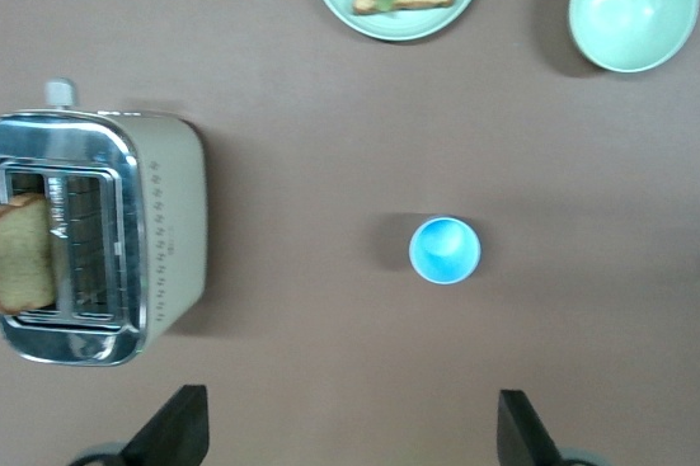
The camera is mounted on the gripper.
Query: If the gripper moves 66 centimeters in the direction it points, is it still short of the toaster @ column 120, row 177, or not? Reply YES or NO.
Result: NO
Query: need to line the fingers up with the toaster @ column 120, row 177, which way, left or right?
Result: Left
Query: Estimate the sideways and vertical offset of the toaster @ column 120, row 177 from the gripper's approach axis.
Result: Left by 23.5 centimeters, then up by 8.6 centimeters
